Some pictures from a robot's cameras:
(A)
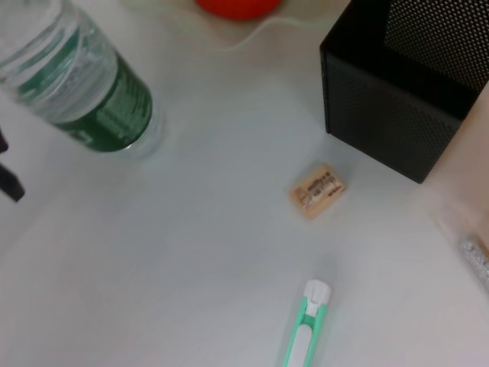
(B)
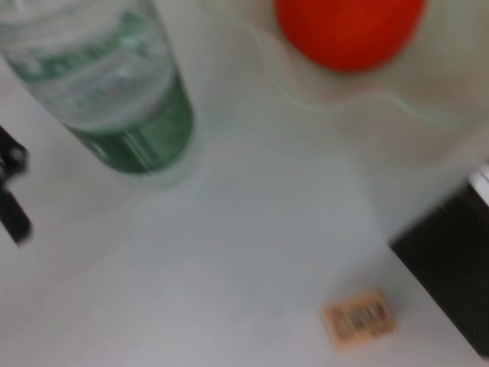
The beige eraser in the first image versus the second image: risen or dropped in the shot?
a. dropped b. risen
b
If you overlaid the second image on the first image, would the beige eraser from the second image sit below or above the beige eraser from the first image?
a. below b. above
a
